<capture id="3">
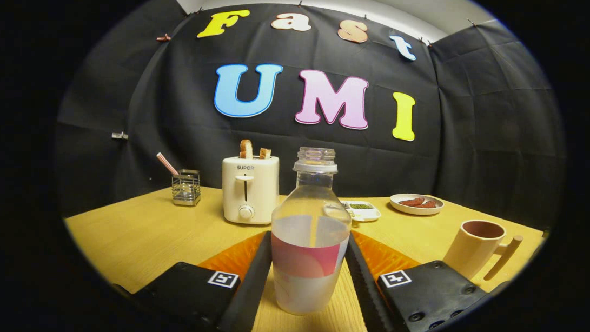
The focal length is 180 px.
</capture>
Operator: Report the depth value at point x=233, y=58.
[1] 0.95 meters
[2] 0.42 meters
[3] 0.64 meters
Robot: 3
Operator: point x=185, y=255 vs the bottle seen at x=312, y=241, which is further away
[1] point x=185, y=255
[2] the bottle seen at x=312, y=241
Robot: 1
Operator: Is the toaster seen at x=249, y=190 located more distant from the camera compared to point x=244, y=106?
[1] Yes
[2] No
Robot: 2
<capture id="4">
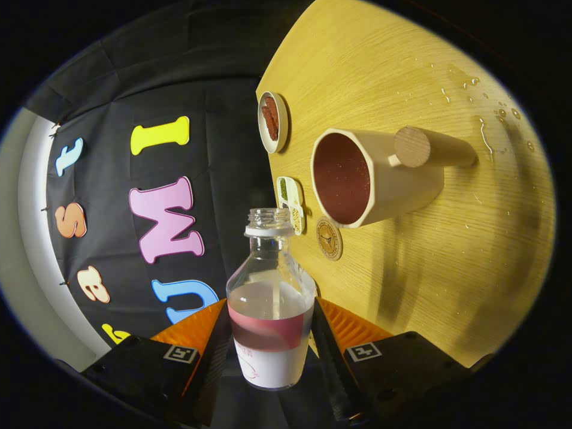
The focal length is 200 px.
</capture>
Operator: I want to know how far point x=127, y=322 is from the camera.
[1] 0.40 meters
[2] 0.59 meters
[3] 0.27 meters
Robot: 2
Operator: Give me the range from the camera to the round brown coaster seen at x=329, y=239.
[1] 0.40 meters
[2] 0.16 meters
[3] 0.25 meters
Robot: 1
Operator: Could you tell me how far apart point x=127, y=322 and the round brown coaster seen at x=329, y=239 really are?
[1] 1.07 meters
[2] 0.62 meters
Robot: 1
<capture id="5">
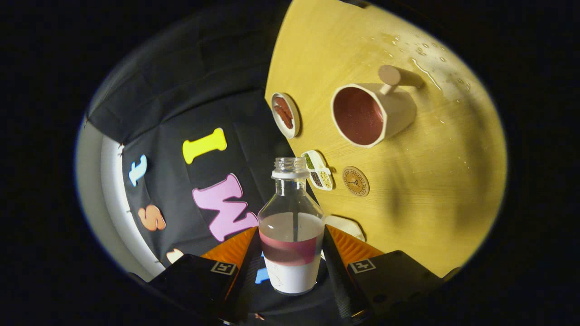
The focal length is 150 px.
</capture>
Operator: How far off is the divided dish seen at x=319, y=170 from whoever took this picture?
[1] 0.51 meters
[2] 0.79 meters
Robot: 1
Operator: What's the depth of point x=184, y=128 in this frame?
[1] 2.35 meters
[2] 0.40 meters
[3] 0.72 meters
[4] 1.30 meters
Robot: 3
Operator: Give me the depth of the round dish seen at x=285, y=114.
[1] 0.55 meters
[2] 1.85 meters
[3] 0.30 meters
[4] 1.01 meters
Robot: 1
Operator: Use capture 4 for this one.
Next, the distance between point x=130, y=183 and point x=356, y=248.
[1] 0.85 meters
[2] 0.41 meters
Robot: 1
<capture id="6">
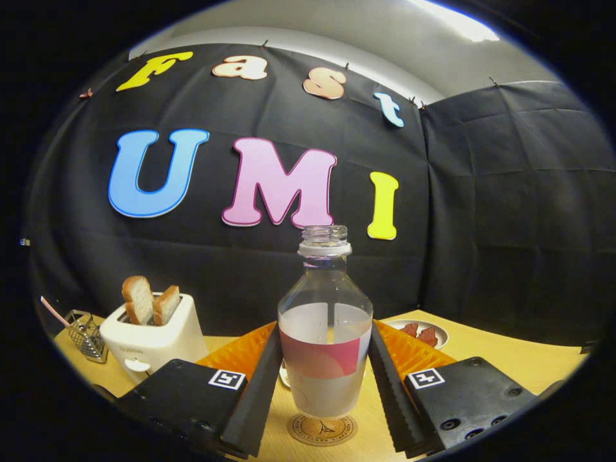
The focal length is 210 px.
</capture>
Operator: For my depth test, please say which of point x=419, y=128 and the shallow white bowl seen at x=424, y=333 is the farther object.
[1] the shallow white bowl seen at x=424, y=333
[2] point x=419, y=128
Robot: 2
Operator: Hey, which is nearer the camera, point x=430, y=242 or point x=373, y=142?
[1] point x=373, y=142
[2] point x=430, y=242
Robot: 1
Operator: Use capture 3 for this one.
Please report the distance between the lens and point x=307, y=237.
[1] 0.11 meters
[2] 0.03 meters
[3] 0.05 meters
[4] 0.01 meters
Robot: 1
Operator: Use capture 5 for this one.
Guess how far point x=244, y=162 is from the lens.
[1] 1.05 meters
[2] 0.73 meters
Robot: 2
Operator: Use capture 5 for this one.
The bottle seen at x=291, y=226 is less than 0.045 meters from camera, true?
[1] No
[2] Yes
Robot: 1
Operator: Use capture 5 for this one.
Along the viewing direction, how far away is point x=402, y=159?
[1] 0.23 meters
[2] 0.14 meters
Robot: 1
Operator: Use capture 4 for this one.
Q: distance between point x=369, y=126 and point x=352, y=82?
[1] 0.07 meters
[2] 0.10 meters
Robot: 2
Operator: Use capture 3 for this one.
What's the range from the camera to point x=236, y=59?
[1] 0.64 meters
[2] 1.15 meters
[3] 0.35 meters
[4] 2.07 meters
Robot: 1
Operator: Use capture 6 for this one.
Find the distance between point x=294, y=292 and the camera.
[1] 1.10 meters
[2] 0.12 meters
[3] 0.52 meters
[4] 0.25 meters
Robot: 2
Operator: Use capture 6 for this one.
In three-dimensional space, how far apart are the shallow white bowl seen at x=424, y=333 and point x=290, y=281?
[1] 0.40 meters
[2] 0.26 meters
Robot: 1
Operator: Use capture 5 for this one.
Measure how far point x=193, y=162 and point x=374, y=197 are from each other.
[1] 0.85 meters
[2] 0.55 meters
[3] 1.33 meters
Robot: 1
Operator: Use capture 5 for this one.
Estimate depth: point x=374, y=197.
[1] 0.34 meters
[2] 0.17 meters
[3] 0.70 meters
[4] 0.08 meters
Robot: 1
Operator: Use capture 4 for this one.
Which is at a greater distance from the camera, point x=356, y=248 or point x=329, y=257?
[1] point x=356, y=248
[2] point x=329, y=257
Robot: 2
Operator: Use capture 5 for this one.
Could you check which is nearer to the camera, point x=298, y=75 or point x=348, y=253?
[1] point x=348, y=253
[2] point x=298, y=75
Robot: 1
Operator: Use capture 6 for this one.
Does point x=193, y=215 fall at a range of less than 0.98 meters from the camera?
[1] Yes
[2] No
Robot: 1
